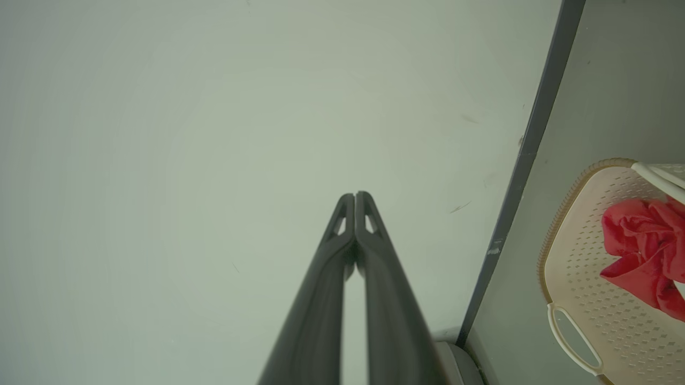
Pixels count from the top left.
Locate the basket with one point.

(567, 256)

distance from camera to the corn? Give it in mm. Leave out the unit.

not in view

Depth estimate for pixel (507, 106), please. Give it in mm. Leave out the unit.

548

